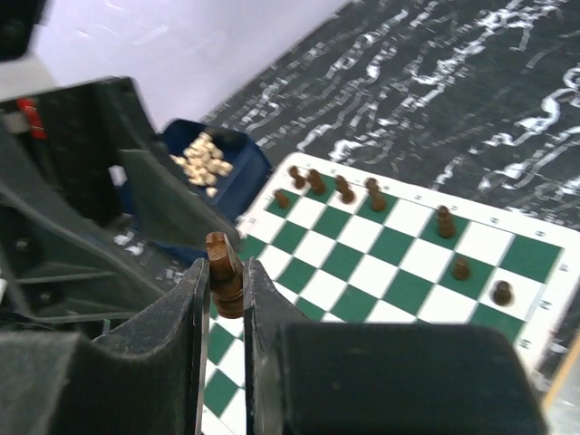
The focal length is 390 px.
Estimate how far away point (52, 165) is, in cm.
19.9
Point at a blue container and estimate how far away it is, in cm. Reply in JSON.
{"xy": [237, 186], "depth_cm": 50.2}
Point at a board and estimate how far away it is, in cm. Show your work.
Position in the image: (358, 262)
Endpoints: (242, 218), (566, 308)
Apparent span = √((566 - 242)² + (308 - 218)²) = 336 px
True span ≈ 33.7 cm
Depth = focal length · true span / apparent span = 390 · 33.7 / 336 = 39.1 cm
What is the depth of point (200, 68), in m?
0.675
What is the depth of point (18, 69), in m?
0.197
